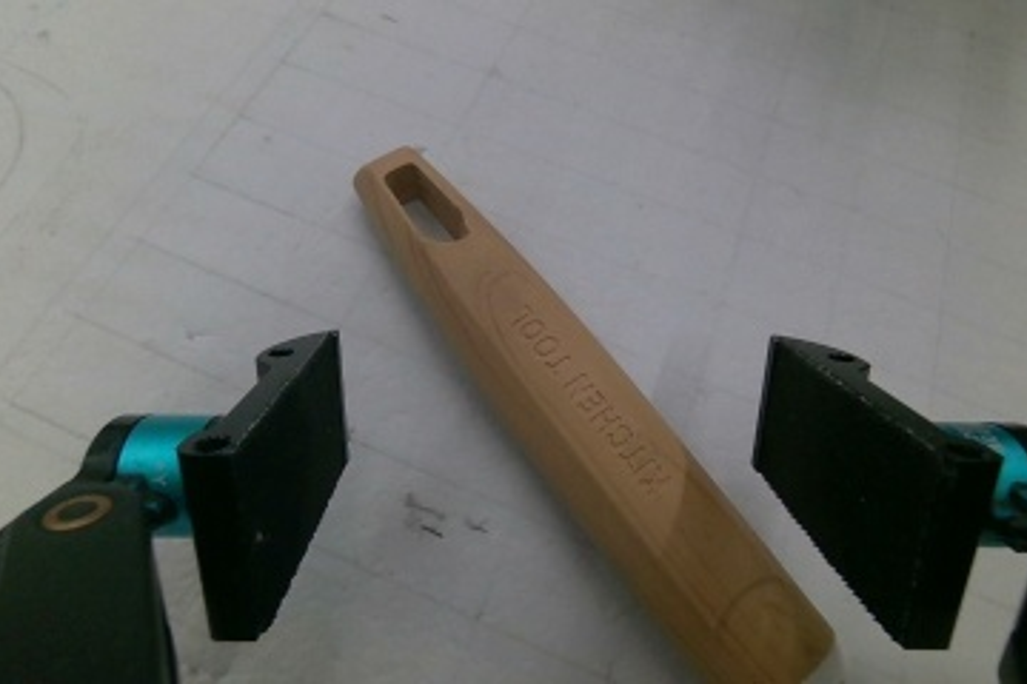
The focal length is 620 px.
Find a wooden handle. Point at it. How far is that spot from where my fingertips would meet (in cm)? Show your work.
Where the fingertips would meet: at (547, 377), depth ≈ 11.2 cm
Wooden handle: at (657, 514), depth ≈ 9.5 cm
Forward = object depth − fingertip depth = 9.5 − 11.2 = -1.7 cm
Right of the fingertips ≈ 1.5 cm
Down from the fingertips ≈ 2.0 cm
Straight-line distance = √(forward² + right² + down²) = √((-1.7)² + 1.5² + 2.0²) = 3.0 cm
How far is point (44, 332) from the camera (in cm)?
11.9
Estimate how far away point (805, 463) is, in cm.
8.4
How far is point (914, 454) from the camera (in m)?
0.06
